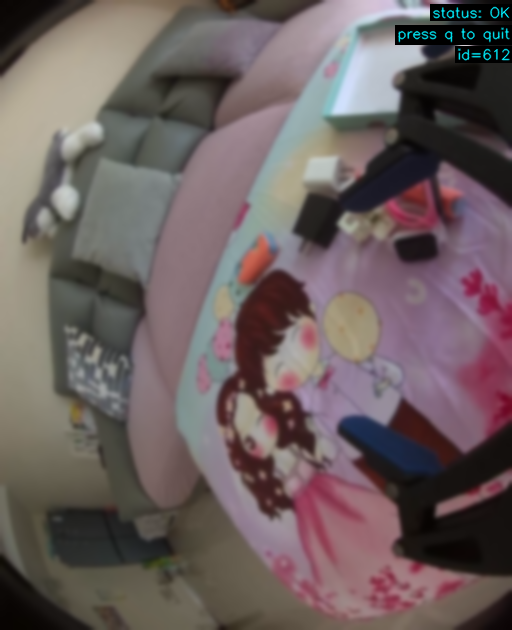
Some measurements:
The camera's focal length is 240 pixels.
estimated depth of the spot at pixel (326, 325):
24 centimeters
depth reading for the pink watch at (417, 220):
14 centimeters
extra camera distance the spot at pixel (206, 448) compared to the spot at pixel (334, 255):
13 centimeters
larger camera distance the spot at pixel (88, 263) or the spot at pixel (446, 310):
the spot at pixel (88, 263)
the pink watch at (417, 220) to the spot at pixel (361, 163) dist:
13 centimeters
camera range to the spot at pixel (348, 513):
18 centimeters
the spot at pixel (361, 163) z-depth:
22 centimeters
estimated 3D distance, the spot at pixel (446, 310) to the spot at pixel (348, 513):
22 centimeters
